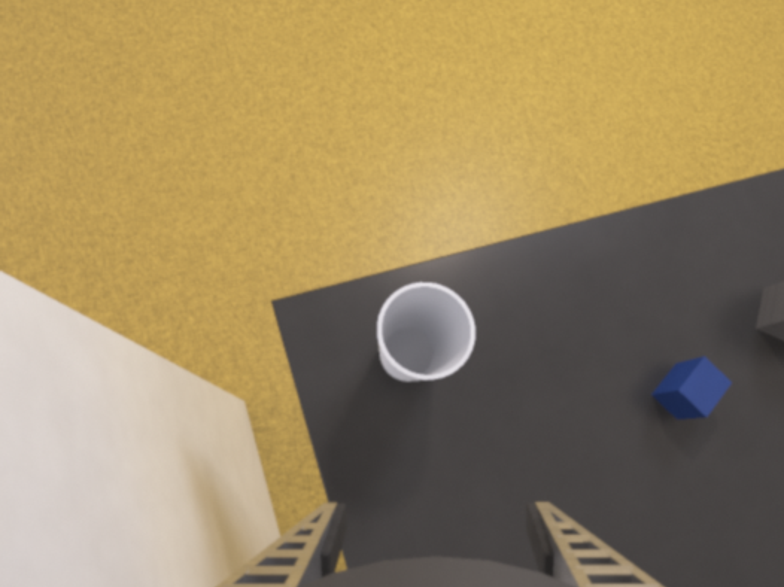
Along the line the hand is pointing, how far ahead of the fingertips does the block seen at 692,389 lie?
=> roughly 33.7 cm
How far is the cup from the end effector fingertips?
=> roughly 34.7 cm
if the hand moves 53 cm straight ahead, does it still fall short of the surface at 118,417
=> no
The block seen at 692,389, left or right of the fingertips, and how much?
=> right by 25.0 cm
